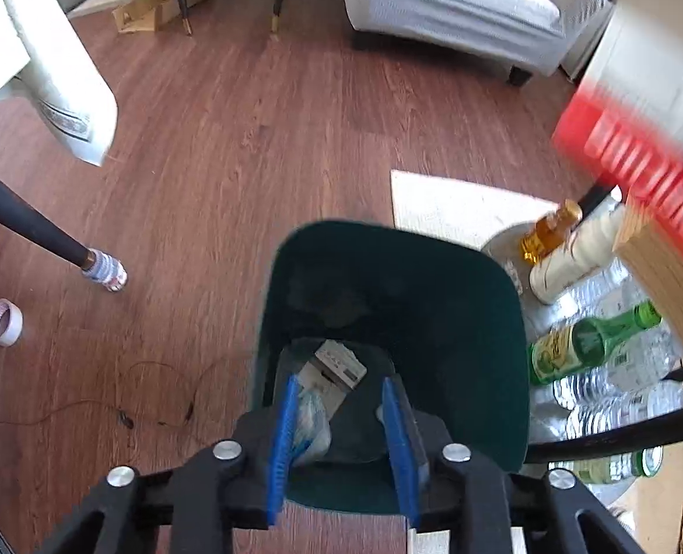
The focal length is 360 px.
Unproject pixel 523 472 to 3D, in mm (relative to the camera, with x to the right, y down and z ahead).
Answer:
(234, 247, 365)

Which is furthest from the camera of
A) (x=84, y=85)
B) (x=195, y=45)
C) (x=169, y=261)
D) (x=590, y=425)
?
(x=195, y=45)

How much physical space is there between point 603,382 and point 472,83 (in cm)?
97.1

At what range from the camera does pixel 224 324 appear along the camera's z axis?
533 millimetres

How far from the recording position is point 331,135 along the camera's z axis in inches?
29.25

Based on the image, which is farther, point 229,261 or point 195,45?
point 195,45

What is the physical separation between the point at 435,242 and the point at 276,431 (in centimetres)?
25.1

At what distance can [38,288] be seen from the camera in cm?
50.0

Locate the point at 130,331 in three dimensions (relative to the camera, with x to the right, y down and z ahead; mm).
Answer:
(-339, 85, 502)

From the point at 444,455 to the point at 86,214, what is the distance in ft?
2.483

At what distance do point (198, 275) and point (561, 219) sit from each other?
1.840 ft

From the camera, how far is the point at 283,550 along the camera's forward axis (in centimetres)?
39.5

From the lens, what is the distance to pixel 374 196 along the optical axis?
68.2 cm

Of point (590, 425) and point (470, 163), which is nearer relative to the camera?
point (590, 425)

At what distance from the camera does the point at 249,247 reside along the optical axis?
0.596 metres

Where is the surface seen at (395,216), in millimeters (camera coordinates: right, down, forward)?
(101, -114, 665)

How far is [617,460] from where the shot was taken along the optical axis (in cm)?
26.3

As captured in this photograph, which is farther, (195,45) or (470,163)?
(195,45)

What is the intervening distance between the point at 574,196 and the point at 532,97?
45.9 cm

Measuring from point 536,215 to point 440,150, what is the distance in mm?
269

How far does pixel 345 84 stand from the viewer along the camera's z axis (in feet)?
2.766

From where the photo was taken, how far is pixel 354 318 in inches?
19.01

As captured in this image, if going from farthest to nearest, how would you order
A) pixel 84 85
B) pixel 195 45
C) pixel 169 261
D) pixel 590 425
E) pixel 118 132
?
pixel 195 45 → pixel 118 132 → pixel 169 261 → pixel 590 425 → pixel 84 85
